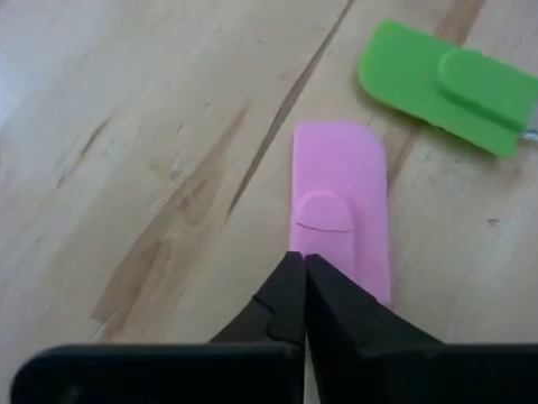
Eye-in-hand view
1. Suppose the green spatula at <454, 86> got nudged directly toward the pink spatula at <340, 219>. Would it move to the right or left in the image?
Left.
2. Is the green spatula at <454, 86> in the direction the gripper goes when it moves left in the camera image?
No.
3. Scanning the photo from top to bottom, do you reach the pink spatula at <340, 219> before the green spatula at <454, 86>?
No.
